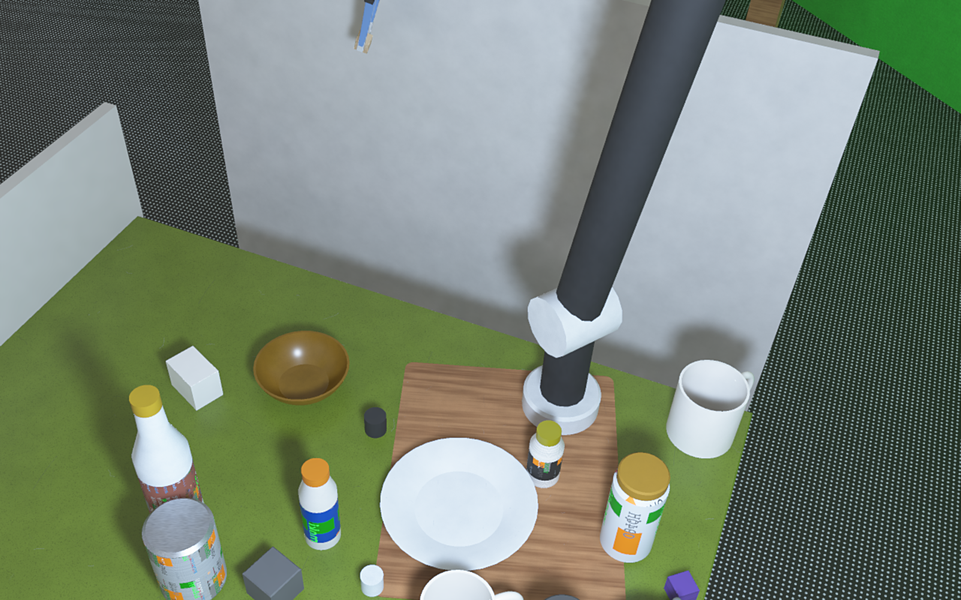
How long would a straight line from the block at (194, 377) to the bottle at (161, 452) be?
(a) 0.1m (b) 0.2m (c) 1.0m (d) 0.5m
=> b
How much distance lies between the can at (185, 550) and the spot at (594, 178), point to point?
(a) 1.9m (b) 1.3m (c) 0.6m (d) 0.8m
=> c
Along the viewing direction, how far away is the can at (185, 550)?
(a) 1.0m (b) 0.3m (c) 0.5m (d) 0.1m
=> a
